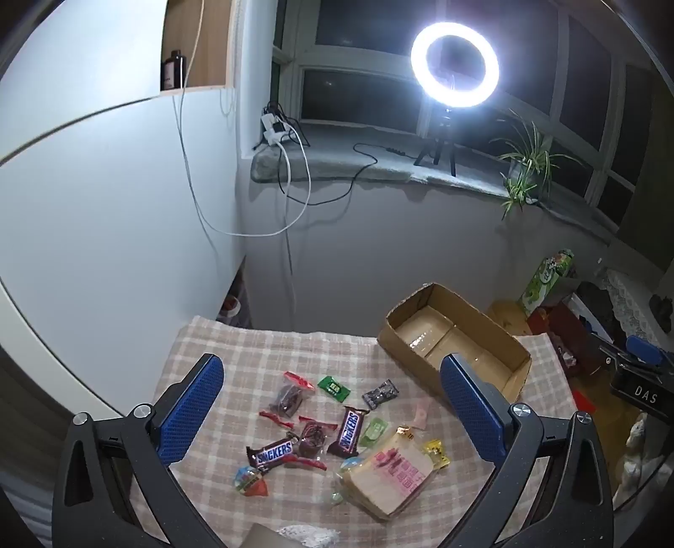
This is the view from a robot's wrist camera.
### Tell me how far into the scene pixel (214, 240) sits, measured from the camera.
Roughly 0.546m.

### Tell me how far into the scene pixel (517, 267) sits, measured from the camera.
Roughly 0.794m.

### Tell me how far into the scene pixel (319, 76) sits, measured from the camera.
Roughly 1.018m.

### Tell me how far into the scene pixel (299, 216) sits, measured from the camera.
Roughly 0.715m.

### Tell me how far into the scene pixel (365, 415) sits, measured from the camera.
Roughly 0.337m.

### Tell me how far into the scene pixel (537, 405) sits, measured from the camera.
Roughly 0.333m.

